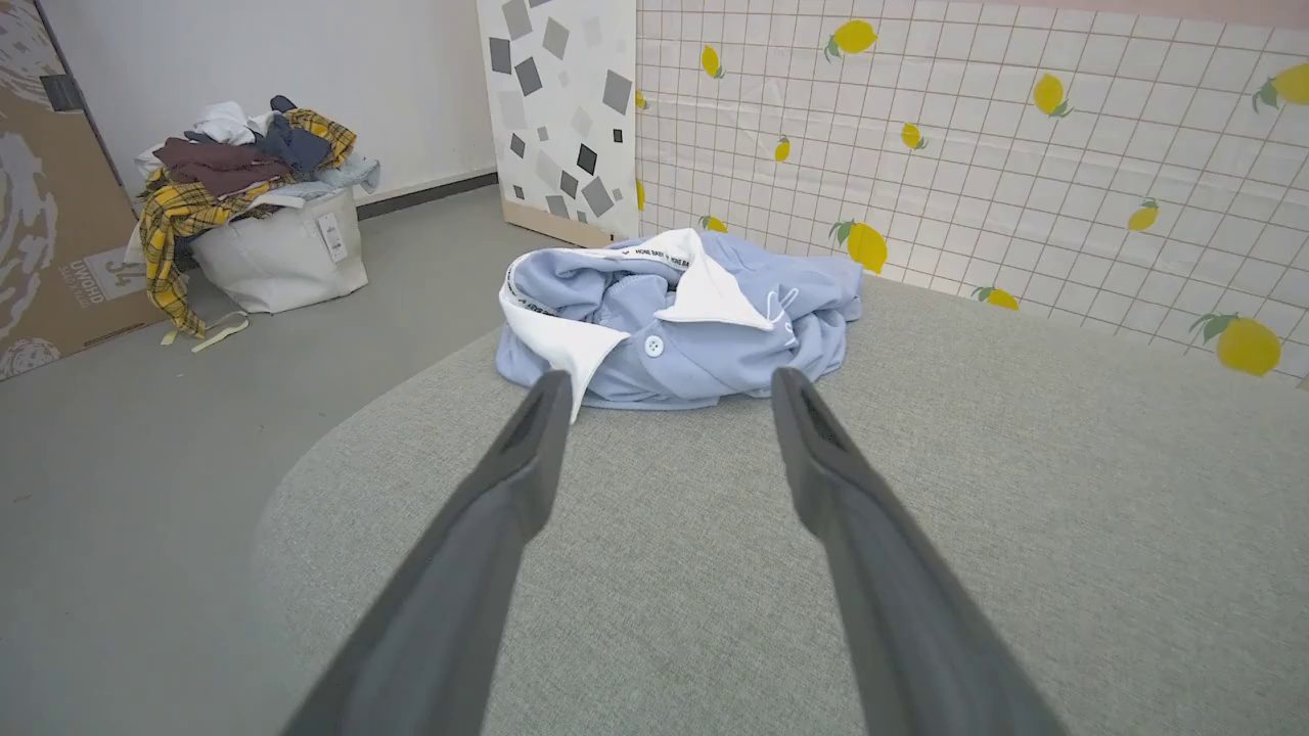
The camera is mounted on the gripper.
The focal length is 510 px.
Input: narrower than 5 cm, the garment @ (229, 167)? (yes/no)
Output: no
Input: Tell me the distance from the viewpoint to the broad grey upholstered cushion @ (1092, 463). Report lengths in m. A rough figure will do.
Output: Around 0.27 m.
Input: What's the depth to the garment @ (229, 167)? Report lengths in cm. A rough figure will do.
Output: Looks like 92 cm.
